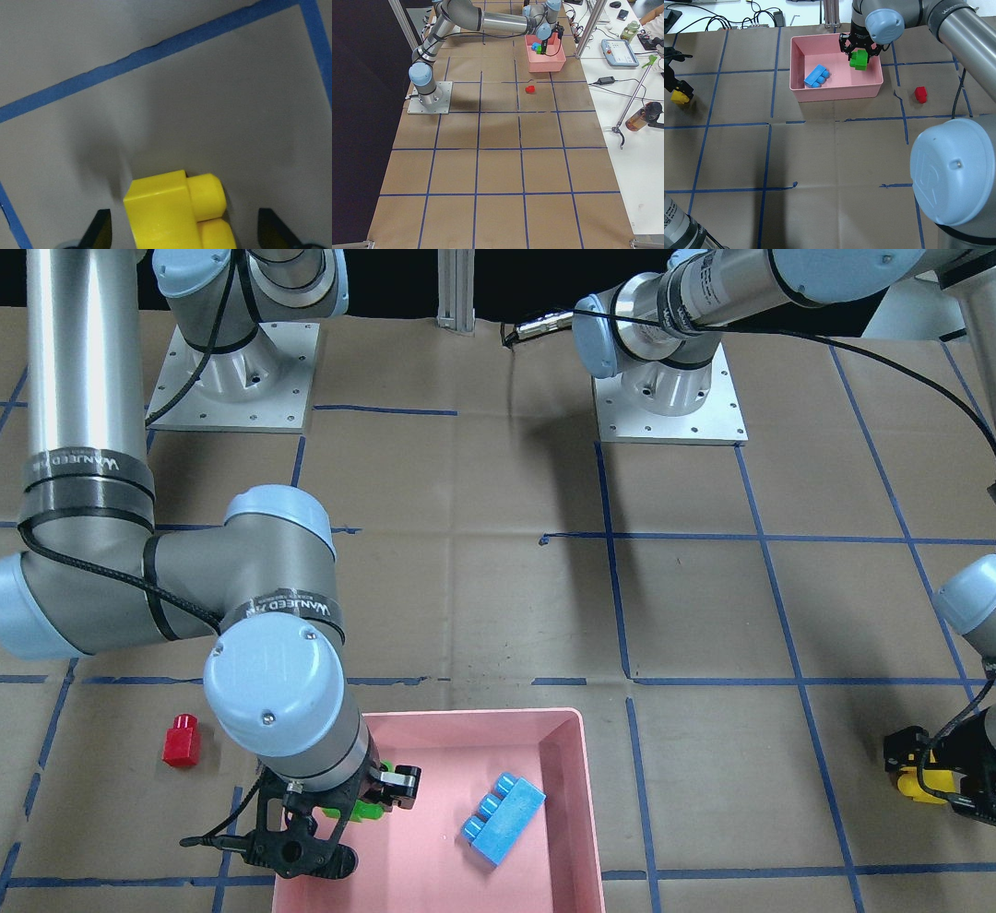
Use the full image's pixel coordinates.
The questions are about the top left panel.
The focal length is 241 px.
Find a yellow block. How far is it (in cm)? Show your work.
Pixel: (166, 213)
Endpoints: (125, 209), (225, 209)
Size in pixels = 225 - 125 = 100 px
True size: about 5.8 cm
Distance = focal length * true size / size in pixels = 241 * 5.8 / 100 = 14.0 cm
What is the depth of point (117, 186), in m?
0.168
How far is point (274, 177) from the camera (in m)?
0.161
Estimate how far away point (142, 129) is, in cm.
16.1
